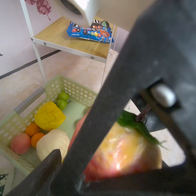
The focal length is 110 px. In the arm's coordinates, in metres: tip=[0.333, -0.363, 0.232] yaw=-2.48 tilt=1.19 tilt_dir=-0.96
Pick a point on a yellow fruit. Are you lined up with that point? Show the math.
Yellow fruit: pixel (49, 115)
Spot straight below the gripper: (100, 156)
Error right in the image ≈ -0.107 m
Error up in the image ≈ 0.116 m
Image right, in the arm's axes = (cos(yaw), sin(yaw)) = (cos(-2.48), sin(-2.48)) = (-0.789, -0.614)
Image up, in the arm's axes = (-sin(yaw), cos(yaw)) = (0.614, -0.789)
Move = error right × image right + error up × image up = -0.107 × (-0.789, -0.614) + 0.116 × (0.614, -0.789) = (0.156, -0.026) m
Goal = tip + move = (0.333, -0.363) + (0.156, -0.026) = (0.489, -0.389) m
Distance to move = √(0.156² + (-0.026)²) = 0.158 m
Lined up (within 0.02 m)? 0.158 ≥ 0.02, so no
